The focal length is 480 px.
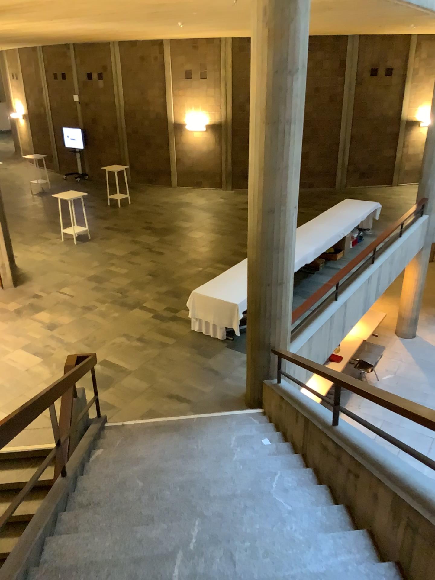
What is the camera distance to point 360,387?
113 inches

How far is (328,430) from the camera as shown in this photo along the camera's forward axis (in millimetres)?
3512

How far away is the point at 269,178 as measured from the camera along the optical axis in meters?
4.79

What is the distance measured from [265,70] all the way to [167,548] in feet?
13.0

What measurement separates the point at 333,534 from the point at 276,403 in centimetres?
202

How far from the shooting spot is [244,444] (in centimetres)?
459

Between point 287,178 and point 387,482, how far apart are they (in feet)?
9.89

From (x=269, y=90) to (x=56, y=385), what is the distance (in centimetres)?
320

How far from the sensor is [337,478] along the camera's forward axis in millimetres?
3297

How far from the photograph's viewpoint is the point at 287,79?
4.50 meters

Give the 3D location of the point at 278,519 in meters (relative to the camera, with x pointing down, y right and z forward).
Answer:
(1.51, 0.40, 3.09)

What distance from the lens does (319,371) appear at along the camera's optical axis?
342 centimetres

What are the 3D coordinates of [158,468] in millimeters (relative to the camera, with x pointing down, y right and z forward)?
(1558, -487, 4059)

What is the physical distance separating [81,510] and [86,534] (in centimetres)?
39

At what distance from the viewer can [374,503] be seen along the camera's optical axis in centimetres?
272

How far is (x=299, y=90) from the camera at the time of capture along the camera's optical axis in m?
4.61

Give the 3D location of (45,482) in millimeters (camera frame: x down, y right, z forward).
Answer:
(1430, -1231, 3471)
